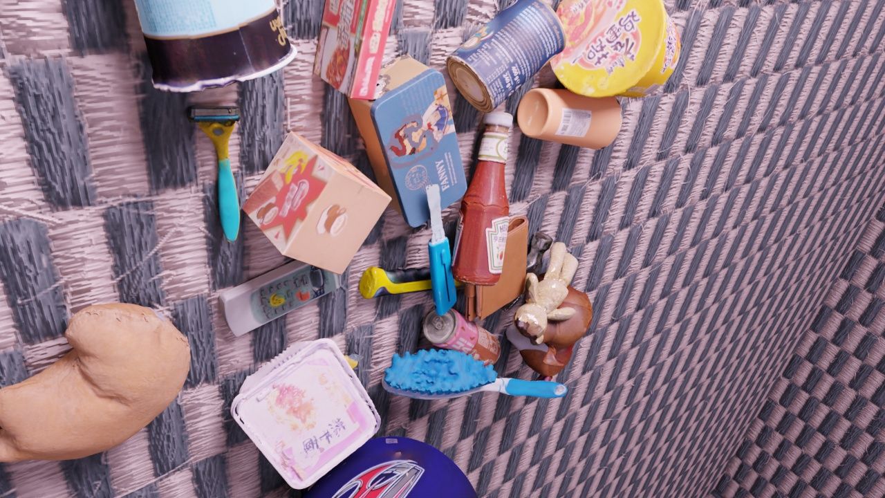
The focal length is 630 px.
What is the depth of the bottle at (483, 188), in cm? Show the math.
Edge pixels: (499, 111), (474, 285)
True size parallel to the image plane ≈ 21.0 cm
Size in the image = √((499 − 474)² + (285 − 111)²) = 176 px
Distance from the camera = focal length × true size ÷ size in the image = 630 × 21.0 ÷ 176 = 75.2 cm
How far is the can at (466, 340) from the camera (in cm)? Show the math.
Edge pixels: (423, 320), (500, 348)
True size parallel to the image plane ≈ 12.1 cm
Size in the image = √((500 − 423)² + (348 − 320)²) = 82 px
Distance from the camera = focal length × true size ÷ size in the image = 630 × 12.1 ÷ 82 = 93.0 cm
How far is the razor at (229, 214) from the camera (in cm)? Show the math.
Edge pixels: (228, 106), (228, 241)
True size parallel to the image plane ≈ 12.2 cm
Size in the image = 241 − 106 = 135 px
Distance from the camera = focal length × true size ÷ size in the image = 630 × 12.2 ÷ 135 = 56.9 cm
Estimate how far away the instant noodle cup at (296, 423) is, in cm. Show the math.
Edge pixels: (253, 443), (352, 366)
True size parallel to the image plane ≈ 15.2 cm
Size in the image = √((352 − 253)² + (443 − 366)²) = 125 px
Distance from the camera = focal length × true size ÷ size in the image = 630 × 15.2 ÷ 125 = 76.6 cm
